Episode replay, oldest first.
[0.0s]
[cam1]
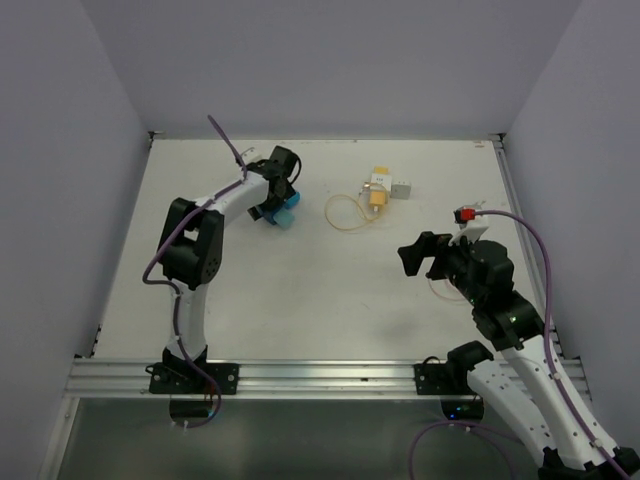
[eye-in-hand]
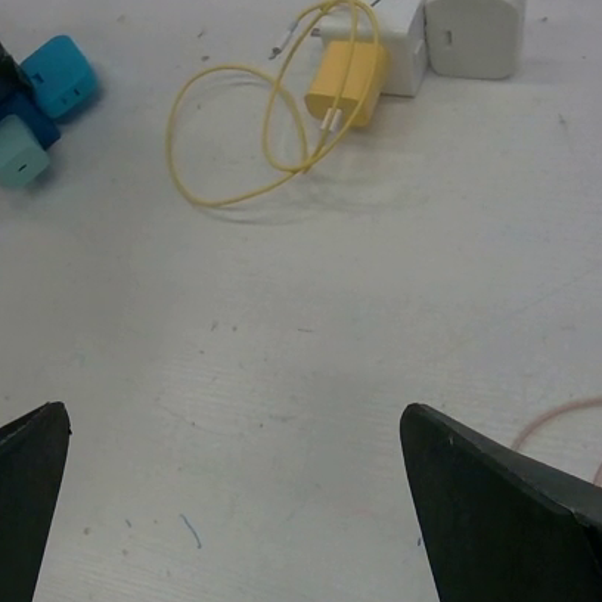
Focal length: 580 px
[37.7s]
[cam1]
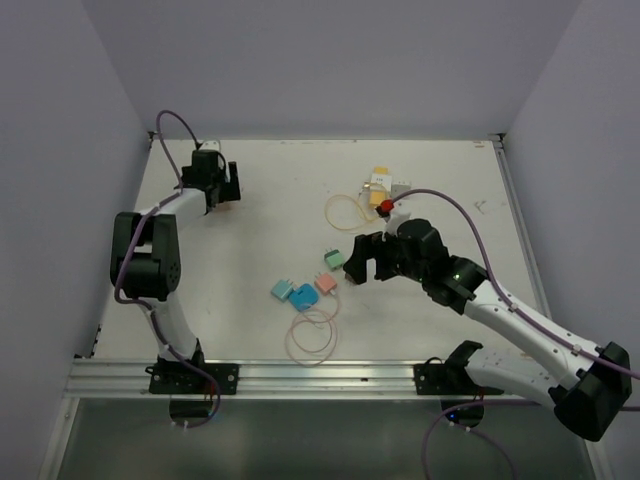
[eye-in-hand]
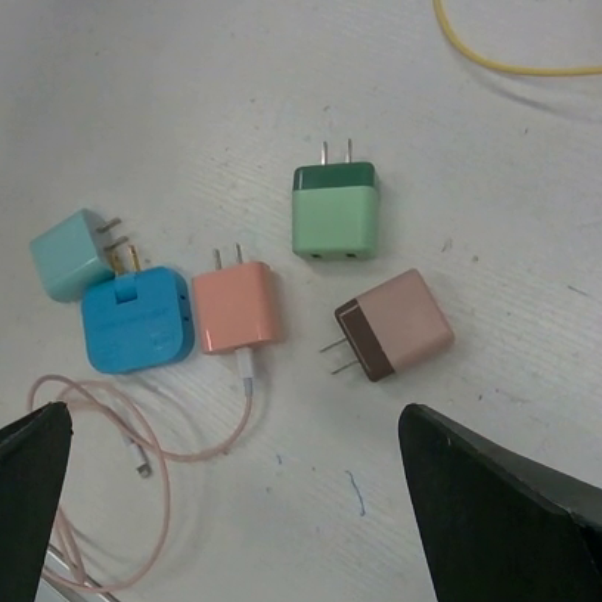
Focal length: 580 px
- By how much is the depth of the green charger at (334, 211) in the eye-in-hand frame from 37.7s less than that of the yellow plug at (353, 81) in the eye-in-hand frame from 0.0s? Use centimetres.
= 7
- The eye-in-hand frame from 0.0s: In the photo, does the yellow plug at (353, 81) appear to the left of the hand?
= No
